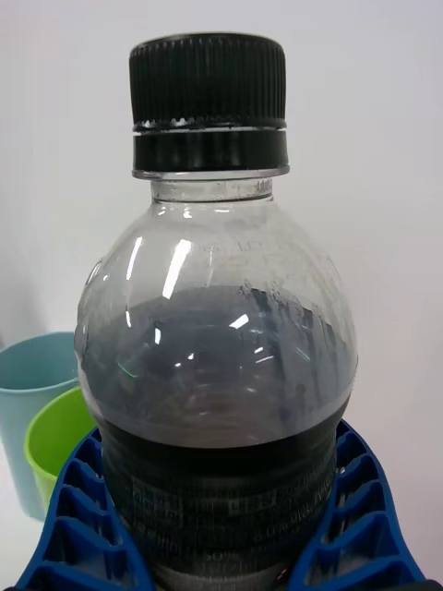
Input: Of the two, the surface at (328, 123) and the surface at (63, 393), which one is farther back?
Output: The surface at (63, 393) is further away.
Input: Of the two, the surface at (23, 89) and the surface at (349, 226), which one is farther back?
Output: The surface at (23, 89) is further away.
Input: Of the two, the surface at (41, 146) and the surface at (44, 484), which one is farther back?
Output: The surface at (41, 146) is further away.
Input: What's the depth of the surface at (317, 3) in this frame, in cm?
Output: Approximately 34.1 cm.
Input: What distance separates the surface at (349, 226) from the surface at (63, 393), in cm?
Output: That's roughly 36.7 cm.
